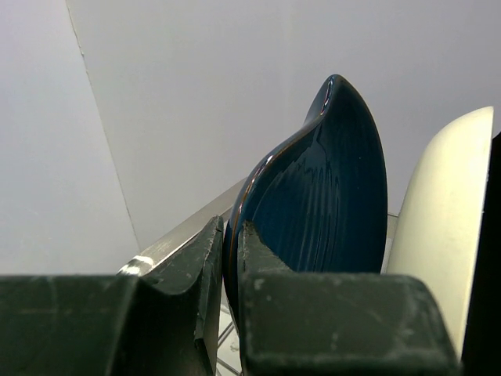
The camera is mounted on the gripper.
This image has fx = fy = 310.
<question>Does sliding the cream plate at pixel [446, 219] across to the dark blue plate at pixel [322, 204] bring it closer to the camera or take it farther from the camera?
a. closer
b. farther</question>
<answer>b. farther</answer>
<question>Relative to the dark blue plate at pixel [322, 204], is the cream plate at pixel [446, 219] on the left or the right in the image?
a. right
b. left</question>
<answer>a. right</answer>
